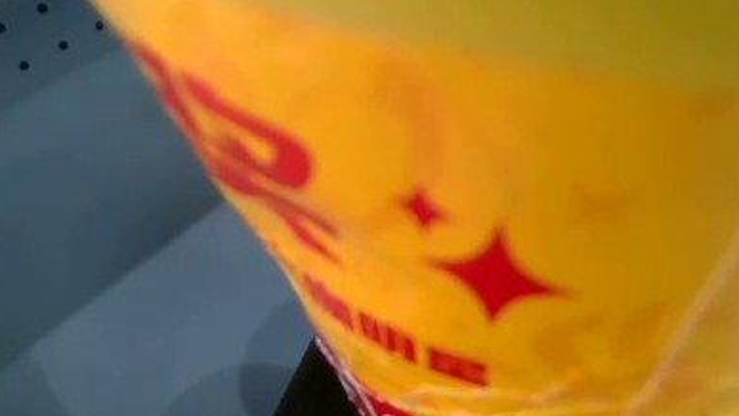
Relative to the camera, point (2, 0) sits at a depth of 366 millimeters.
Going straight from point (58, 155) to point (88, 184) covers 28 millimeters.
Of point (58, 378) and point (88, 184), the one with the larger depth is point (88, 184).
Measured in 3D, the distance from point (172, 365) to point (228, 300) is 38 millimeters.
